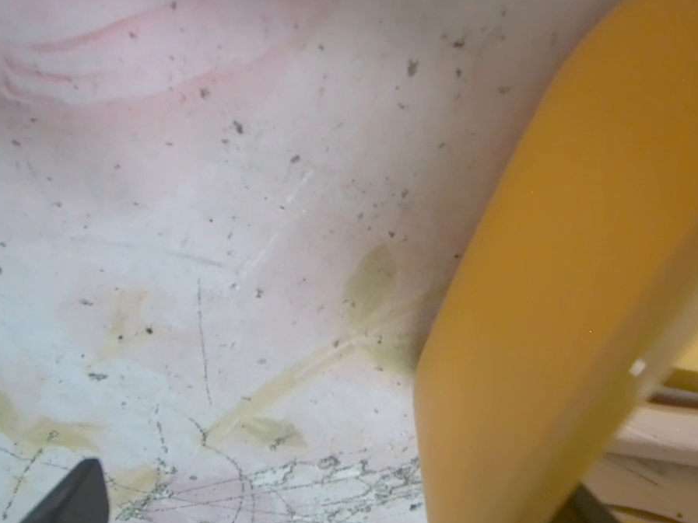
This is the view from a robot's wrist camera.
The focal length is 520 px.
Measured from the camera, is the folded beige knife at pixel [688, 455] farther than the spot at [158, 259]? (yes/no)
Yes
Measured from the camera, is the spot at [37, 210] farther than the spot at [146, 392]? (yes/no)
No
Measured from the camera, is the spot at [365, 294] farther than the spot at [275, 165]? (yes/no)
Yes
Measured from the camera, is the spot at [456, 224] farther than the spot at [156, 51]? (yes/no)
Yes
Determine the distance from the spot at [146, 392] to the folded beige knife at pixel [688, 455]. Report lengths in centimetres.
15.7
